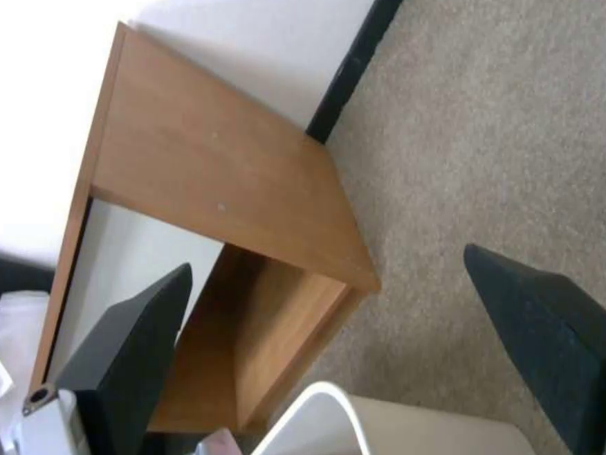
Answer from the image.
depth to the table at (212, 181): 45.6 cm
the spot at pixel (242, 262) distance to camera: 83.6 cm
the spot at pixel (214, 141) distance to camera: 51.6 cm
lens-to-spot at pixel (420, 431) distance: 23.6 cm
